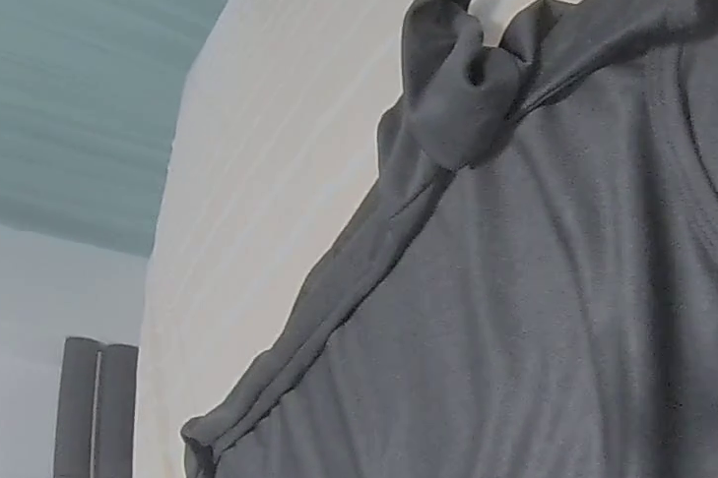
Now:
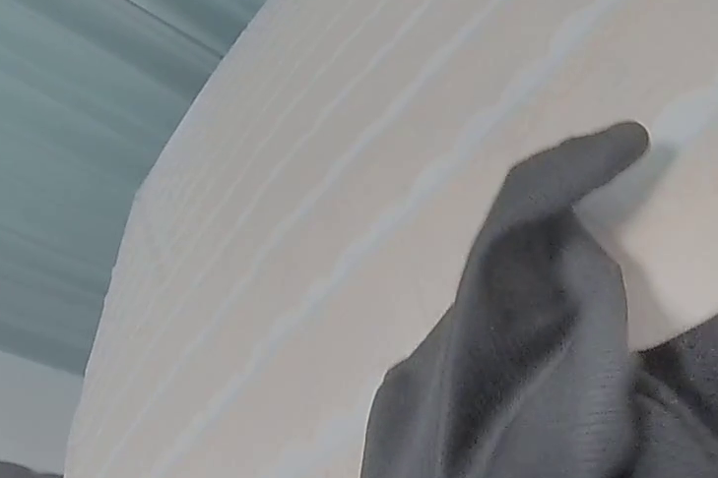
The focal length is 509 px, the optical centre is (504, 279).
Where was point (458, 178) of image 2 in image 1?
hidden
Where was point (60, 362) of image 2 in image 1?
[123, 245]
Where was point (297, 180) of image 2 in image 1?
[333, 33]
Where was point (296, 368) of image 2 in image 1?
[334, 138]
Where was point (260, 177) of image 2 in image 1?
[305, 37]
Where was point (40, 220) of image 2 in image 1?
[97, 114]
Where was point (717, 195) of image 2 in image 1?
[528, 2]
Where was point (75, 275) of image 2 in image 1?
[132, 162]
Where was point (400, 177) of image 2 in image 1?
[395, 19]
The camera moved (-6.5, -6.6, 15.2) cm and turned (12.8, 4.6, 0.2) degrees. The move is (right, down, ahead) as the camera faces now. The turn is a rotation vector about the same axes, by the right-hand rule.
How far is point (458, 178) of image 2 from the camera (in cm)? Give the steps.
Same point in image 1: hidden, so can't triangulate
Estimated depth ~ 20.3 cm
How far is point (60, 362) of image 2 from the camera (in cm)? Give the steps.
Same point in image 1: (123, 245)
Lens distortion: too large to triangulate
Estimated depth ~ 174.2 cm
